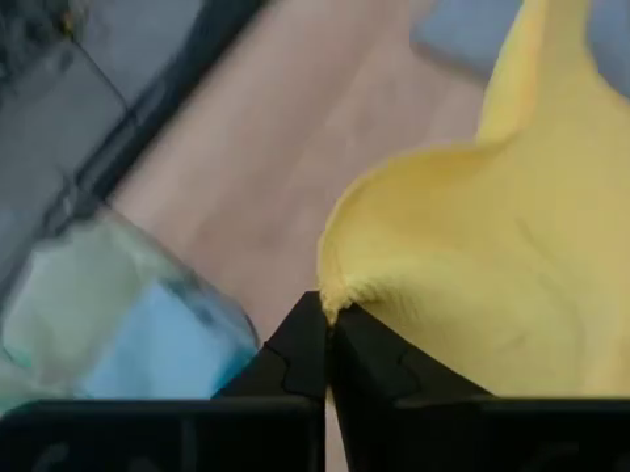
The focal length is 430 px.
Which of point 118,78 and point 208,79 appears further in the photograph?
point 118,78

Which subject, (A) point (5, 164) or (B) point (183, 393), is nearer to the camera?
(B) point (183, 393)

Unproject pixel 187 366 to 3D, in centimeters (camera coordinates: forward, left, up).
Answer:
(27.7, 8.6, -8.7)

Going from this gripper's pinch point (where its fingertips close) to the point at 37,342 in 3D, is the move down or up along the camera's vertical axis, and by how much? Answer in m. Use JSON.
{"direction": "down", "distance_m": 0.063}

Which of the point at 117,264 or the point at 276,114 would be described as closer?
the point at 117,264

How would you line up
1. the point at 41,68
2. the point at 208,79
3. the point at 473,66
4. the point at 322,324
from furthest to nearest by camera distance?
1. the point at 41,68
2. the point at 208,79
3. the point at 473,66
4. the point at 322,324

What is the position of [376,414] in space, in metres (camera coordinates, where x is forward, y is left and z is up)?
(0.066, -0.009, -0.028)

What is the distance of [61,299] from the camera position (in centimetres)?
32.1

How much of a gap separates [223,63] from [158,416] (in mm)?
501

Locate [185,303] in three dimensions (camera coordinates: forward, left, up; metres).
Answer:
(0.314, 0.098, -0.051)

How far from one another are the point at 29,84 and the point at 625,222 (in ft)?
8.317

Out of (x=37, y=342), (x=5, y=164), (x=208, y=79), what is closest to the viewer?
(x=37, y=342)

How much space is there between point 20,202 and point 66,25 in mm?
1152

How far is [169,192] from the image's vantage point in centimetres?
41.3

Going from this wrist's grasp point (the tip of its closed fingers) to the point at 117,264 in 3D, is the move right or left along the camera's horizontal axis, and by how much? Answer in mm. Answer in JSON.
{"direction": "left", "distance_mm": 162}

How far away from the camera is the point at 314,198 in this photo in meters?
0.374

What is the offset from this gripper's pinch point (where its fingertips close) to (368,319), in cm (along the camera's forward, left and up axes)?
(-2.2, -0.8, 0.3)

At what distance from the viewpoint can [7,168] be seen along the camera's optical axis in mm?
1805

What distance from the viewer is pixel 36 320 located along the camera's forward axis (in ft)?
1.047

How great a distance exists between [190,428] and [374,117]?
391 mm

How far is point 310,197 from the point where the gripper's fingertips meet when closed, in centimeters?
27.1

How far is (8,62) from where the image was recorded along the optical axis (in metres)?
2.180

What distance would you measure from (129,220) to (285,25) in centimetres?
28.0

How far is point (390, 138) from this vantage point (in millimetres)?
385

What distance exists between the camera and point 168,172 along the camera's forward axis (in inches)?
16.71

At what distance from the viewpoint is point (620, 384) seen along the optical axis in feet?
0.709

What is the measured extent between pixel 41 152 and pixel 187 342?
1938 mm
